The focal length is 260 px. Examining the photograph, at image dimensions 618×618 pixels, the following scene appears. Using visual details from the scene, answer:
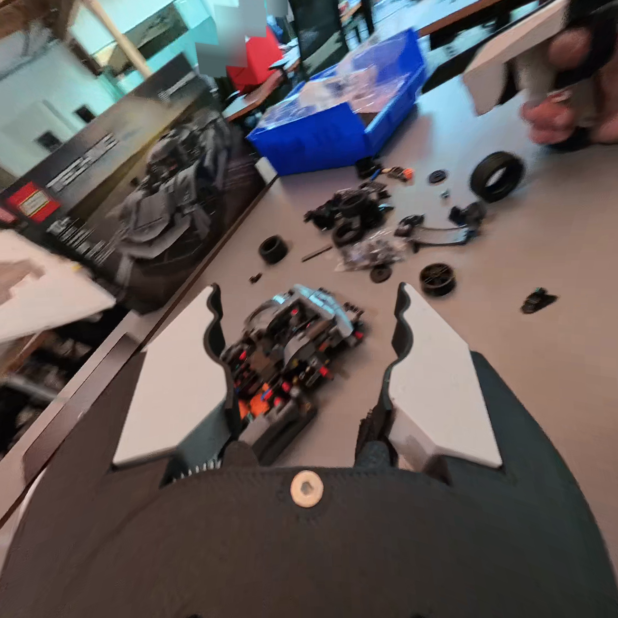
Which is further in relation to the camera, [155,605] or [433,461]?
[433,461]

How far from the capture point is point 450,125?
1.315 feet

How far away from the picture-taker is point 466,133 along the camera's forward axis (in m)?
0.370

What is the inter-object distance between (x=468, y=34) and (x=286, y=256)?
2.271 m

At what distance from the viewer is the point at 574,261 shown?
208 millimetres

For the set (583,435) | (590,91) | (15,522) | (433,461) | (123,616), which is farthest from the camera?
(15,522)

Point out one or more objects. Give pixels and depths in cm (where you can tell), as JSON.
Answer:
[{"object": "tyre", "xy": [498, 177]}, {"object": "worktop", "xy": [500, 350], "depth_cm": 19.8}, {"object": "box", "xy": [140, 207], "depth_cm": 45.7}, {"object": "half-built car", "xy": [294, 348], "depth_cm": 22.8}]

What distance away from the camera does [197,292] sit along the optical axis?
49.1cm

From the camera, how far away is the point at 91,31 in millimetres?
4745

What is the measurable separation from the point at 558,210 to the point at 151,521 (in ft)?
1.134

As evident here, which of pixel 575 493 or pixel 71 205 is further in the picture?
pixel 71 205

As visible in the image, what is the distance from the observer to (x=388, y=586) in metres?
0.038

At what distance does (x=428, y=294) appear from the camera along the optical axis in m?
0.252

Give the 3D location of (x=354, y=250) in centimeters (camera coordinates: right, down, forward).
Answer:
(5.5, -7.1, 31.4)

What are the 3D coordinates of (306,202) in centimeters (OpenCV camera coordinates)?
(-0.4, -19.7, 48.1)

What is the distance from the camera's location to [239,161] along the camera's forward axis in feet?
1.865

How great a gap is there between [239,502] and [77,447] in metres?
0.043

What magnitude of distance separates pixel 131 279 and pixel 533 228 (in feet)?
1.905
